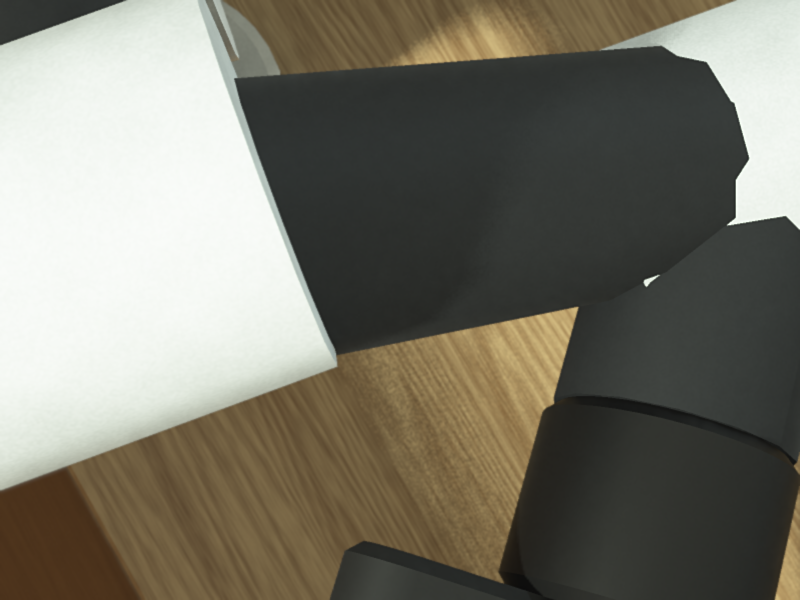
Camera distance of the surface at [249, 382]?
19.9 cm.
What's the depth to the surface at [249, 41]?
41.7 cm.
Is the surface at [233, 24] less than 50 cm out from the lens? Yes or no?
Yes.
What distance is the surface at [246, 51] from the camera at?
41.7 cm.
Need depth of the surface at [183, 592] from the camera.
43.5 cm.
